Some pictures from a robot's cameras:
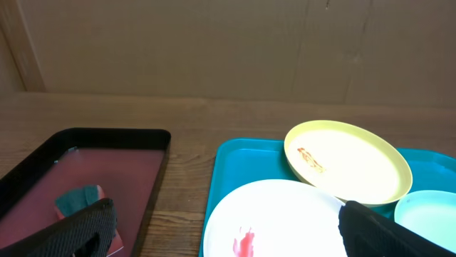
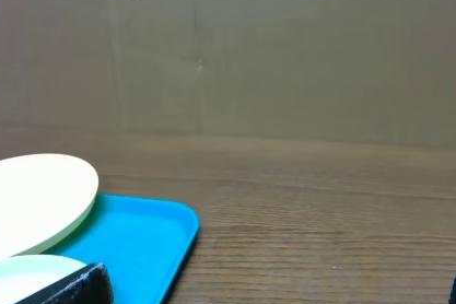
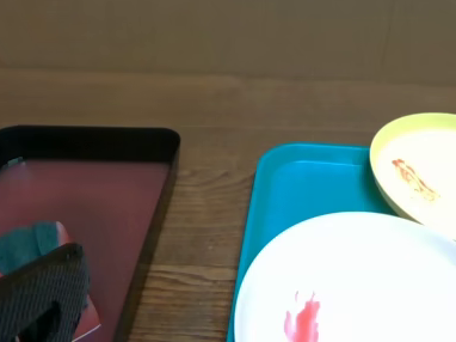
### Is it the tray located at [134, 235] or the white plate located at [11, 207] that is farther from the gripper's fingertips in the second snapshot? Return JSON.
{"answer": "white plate"}

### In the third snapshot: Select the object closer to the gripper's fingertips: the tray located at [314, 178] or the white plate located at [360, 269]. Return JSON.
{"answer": "white plate"}

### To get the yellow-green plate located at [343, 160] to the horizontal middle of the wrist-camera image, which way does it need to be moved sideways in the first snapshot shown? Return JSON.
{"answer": "left"}

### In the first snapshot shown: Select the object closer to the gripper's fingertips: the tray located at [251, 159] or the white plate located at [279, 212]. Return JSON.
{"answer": "white plate"}

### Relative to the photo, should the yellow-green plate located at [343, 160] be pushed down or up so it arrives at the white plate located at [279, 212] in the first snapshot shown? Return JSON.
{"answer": "down"}

